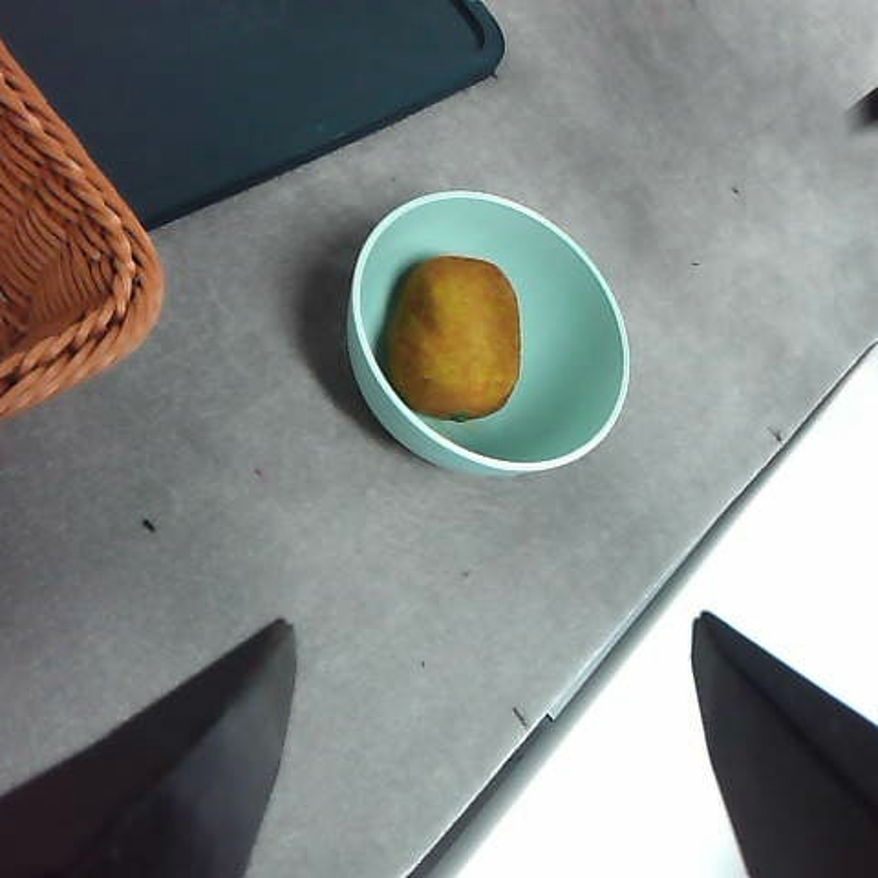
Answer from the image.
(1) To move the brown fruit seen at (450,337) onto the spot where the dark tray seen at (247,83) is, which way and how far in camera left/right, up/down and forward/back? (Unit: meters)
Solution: left: 0.093 metres / up: 0.119 metres / forward: 0.047 metres
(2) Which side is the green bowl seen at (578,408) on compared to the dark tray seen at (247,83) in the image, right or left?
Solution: right
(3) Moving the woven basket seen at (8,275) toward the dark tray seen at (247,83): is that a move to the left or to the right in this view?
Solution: right
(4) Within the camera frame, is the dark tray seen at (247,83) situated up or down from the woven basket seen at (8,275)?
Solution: up
